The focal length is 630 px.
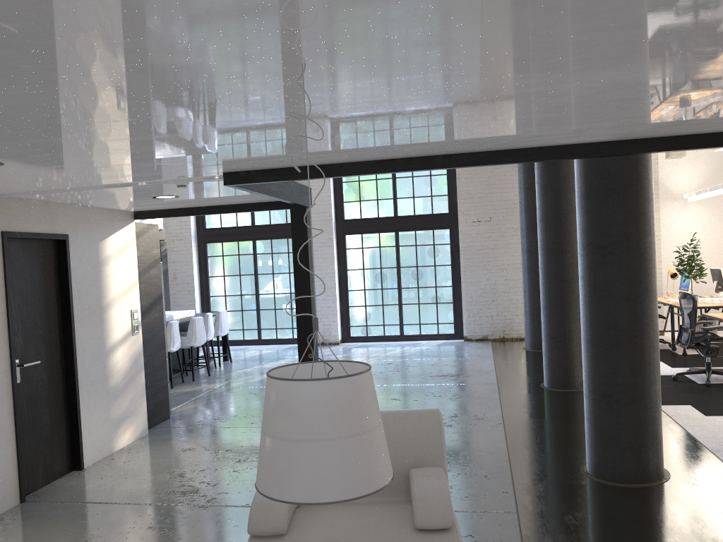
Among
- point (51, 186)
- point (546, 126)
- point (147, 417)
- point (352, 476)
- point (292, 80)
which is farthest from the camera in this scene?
point (147, 417)

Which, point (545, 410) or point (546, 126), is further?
point (545, 410)

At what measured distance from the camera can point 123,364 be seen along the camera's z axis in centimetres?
605

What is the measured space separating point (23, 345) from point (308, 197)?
270cm

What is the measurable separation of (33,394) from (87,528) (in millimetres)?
1329

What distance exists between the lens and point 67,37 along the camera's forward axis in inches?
63.6

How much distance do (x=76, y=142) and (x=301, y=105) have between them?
3.91ft

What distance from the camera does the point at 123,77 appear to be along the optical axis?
1978 mm

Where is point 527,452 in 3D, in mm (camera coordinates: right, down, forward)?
(1381, 1429, 5199)

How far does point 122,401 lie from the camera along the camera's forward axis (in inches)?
237

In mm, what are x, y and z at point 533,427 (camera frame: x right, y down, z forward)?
(1631, 1392, 5941)

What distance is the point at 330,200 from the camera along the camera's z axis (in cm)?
1247

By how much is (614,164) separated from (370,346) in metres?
8.12

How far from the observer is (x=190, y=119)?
258cm

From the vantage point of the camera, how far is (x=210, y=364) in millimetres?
10851

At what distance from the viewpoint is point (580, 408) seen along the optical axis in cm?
656

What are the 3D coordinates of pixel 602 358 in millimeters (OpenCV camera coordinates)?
(1711, 555, 4443)

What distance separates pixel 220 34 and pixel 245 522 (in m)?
3.32

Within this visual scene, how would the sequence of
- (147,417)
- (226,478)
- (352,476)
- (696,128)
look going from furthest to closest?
(147,417), (226,478), (696,128), (352,476)

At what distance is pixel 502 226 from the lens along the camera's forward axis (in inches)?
468

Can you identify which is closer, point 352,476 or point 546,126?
point 352,476

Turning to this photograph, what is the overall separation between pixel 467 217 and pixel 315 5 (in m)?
10.7

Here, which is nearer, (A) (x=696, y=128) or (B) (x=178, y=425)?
(A) (x=696, y=128)
